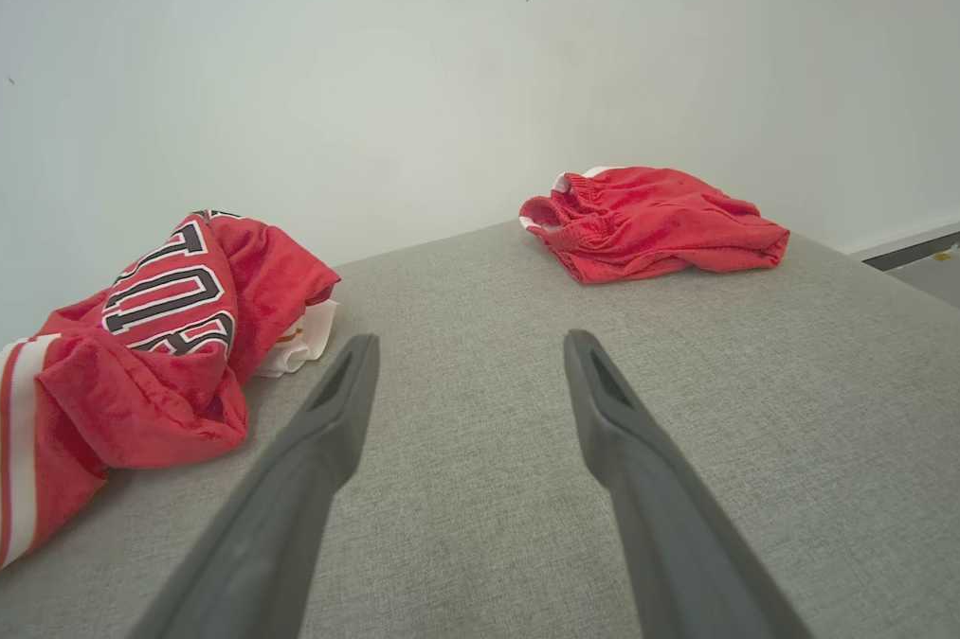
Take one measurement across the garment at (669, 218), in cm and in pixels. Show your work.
Physical size: about 17.4 cm
Edge pixels: (529, 231), (757, 211)
Size in the image = sqrt((757 - 529)^2 + (231 - 211)^2) = 229 px
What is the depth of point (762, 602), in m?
0.053
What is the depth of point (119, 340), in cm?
23.4
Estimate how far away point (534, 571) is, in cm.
17.6
